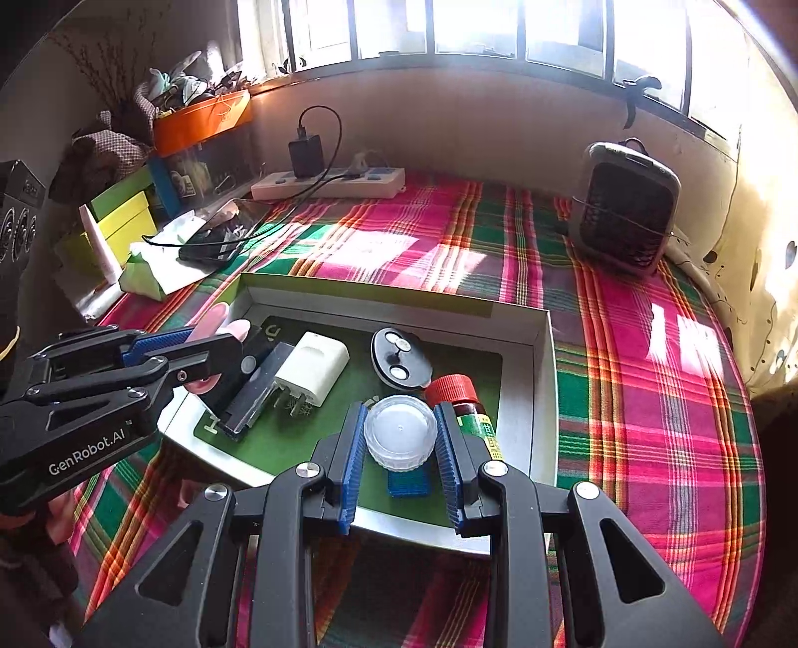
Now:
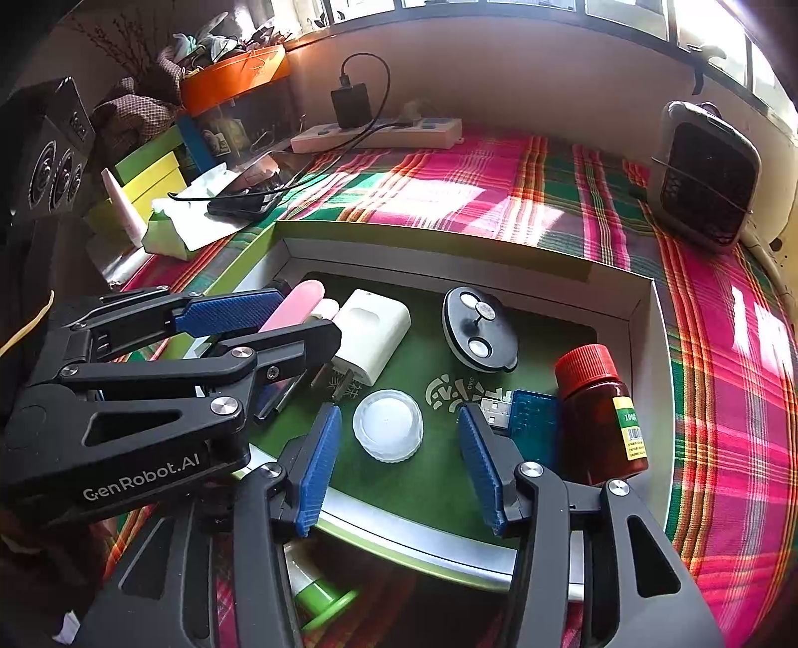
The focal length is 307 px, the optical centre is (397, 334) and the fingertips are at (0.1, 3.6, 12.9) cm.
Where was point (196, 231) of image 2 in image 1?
[169, 274]
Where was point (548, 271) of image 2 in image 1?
[459, 311]
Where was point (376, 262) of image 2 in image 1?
[322, 309]
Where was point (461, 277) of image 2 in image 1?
[390, 319]
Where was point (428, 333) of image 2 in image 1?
[363, 363]
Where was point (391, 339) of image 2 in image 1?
[334, 370]
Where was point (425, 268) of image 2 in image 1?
[361, 313]
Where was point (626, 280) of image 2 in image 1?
[525, 314]
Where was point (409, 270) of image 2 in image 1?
[348, 314]
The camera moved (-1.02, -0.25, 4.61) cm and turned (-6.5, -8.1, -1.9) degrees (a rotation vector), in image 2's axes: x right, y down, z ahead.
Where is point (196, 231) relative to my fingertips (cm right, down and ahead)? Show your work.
In image 1: (169, 274)
Lens distortion: too large to triangulate
Depth by eye ~ 23.8 cm
Right of the camera ~ -19.4 cm
Down from the camera ~ -10.0 cm
From the fingertips = (right, down, depth) - fingertips = (-19.4, -10.0, 23.8) - (0.1, 3.6, 12.9) = (-19.5, -13.6, 10.9) cm
Between the fingers? no
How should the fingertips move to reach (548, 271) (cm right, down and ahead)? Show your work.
In image 1: (459, 311)
Lens distortion: too large to triangulate
Depth by eye ~ 14.6 cm
Right of the camera ~ 8.0 cm
Down from the camera ~ -3.3 cm
From the fingertips = (right, down, depth) - fingertips = (8.0, -3.3, 14.6) - (0.1, 3.6, 12.9) = (7.9, -6.9, 1.7) cm
Between the fingers? no
